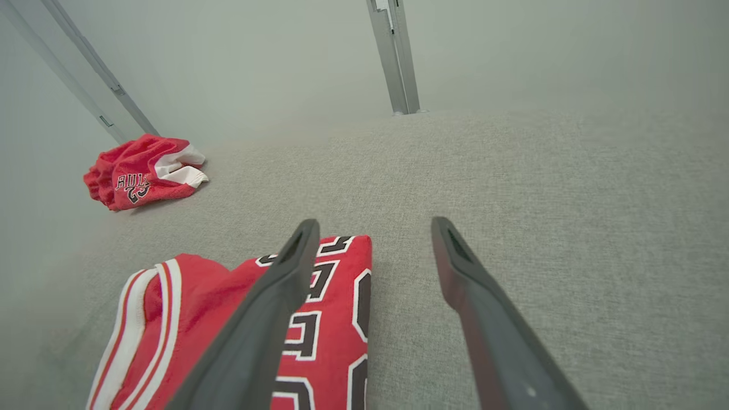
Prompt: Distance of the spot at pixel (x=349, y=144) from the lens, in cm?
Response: It's about 38.6 cm away.

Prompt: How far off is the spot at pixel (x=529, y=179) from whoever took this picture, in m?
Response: The depth is 0.238 m.

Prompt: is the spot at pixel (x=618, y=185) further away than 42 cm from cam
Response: No

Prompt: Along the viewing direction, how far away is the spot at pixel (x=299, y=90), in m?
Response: Estimated at 0.794 m.

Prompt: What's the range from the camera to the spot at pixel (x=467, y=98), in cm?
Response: Depth: 66.0 cm.

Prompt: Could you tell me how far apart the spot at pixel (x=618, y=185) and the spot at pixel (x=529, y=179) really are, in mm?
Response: It comes to 61 mm.

